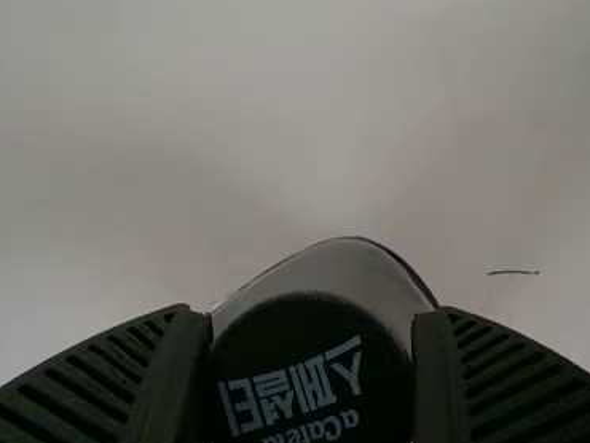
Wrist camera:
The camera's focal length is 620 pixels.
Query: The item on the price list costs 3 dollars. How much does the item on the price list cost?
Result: 3 dollars
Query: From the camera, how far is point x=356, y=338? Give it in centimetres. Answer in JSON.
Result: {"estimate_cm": 11.0}
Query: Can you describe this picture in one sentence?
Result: Two dark ribbed gripper fingers are on either side of a black container with pale Korean lettering, seen against a plain greyish surface with a small dark mark.
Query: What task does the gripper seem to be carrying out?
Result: It seems to be gripping a container to pick it up or move it.
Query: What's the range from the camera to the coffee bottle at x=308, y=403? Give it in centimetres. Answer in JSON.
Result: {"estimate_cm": 10.9}
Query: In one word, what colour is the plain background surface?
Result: Grey
